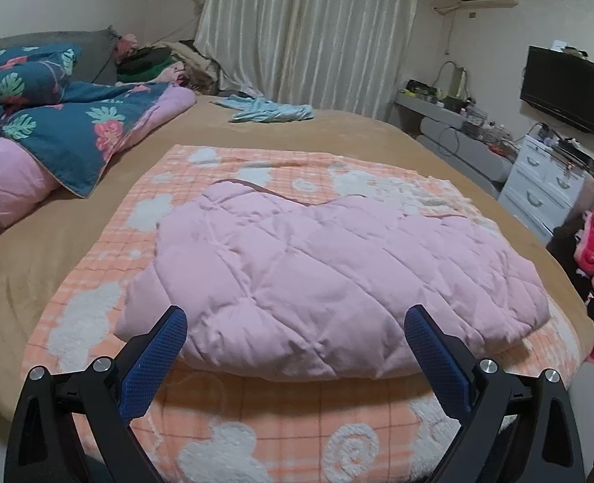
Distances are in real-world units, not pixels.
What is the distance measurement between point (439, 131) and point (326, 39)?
1.472m

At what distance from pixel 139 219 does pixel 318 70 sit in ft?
8.758

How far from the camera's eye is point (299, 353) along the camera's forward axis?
0.670 ft

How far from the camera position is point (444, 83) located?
7.597 feet

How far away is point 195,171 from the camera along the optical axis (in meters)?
0.635

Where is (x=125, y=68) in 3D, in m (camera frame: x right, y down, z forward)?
(-1.318, -1.316, 1.417)

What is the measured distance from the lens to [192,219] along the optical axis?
27.7 cm

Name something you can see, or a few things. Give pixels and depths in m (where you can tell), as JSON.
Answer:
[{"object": "tan bed", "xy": [24, 272]}, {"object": "orange-and-white blanket", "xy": [277, 432], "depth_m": 0.218}]

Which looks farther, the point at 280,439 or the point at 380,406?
the point at 380,406

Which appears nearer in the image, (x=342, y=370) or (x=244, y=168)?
(x=342, y=370)

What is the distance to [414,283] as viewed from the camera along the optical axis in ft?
0.856

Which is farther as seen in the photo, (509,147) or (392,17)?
(392,17)

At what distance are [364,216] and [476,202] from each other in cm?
71.6

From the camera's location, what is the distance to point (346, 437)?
22.3 centimetres

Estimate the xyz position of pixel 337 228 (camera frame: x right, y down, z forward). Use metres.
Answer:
(0.047, -0.016, 0.313)

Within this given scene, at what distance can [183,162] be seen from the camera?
667 millimetres

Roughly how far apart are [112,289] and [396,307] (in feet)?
1.165

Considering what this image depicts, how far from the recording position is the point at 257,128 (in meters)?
1.042
